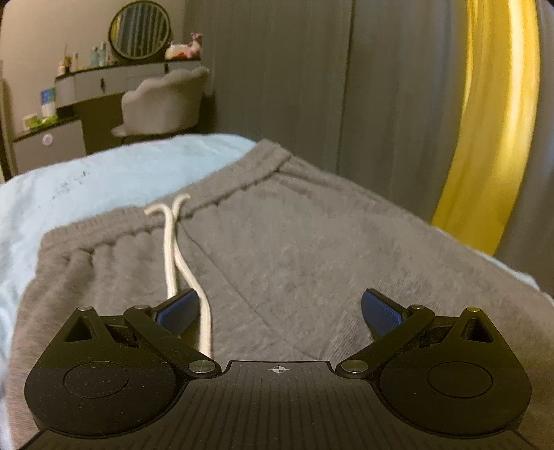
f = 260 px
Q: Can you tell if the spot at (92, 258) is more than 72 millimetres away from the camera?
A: Yes.
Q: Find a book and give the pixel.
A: No book in this image.
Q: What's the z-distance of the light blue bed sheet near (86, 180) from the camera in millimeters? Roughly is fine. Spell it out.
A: Three hundred twenty-nine millimetres.
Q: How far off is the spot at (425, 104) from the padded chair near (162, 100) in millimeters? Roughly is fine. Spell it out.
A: One thousand one hundred seventy-four millimetres.
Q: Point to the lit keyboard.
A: Not found.
